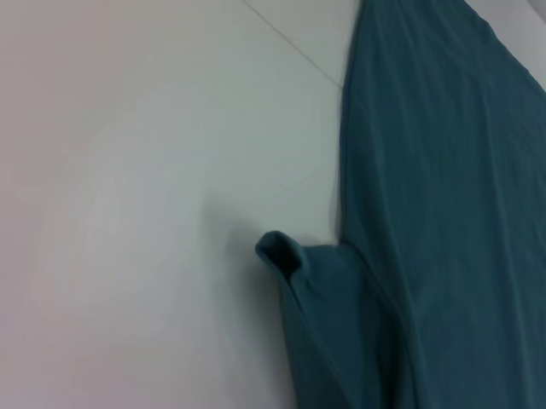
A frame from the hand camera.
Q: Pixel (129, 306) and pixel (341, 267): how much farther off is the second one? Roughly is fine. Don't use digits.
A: three inches
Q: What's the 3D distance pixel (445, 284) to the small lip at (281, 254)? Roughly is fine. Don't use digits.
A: five inches
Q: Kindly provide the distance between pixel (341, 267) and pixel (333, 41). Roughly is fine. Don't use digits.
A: seven inches
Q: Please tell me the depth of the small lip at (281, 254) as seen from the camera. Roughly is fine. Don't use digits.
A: nine inches
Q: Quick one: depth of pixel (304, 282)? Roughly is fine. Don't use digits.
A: nine inches
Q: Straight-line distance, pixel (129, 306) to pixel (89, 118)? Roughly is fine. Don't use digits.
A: three inches
